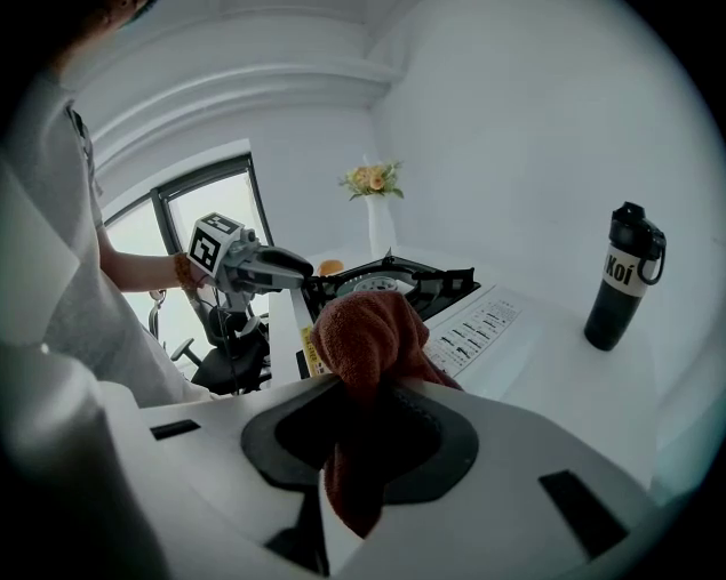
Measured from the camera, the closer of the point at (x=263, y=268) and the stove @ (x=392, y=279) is the point at (x=263, y=268).
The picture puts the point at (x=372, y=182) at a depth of 0.440 m.
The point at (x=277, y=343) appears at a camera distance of 0.306 m.
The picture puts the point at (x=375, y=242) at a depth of 0.588 m.
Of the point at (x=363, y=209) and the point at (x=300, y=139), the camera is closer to the point at (x=300, y=139).
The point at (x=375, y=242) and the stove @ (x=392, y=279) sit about 0.344 m from each other.
